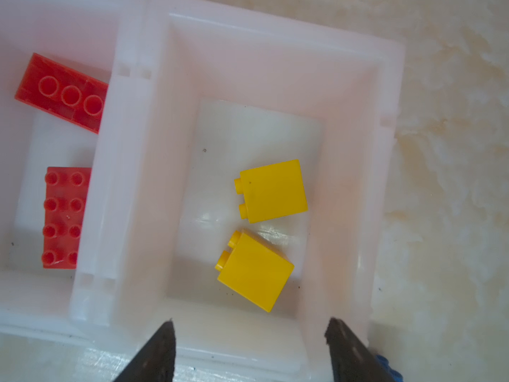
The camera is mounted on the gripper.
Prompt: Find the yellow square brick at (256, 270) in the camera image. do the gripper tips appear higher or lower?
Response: lower

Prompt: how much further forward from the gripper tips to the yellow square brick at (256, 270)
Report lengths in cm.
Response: around 5.3 cm

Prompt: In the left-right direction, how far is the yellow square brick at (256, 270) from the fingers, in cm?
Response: 0.5 cm right

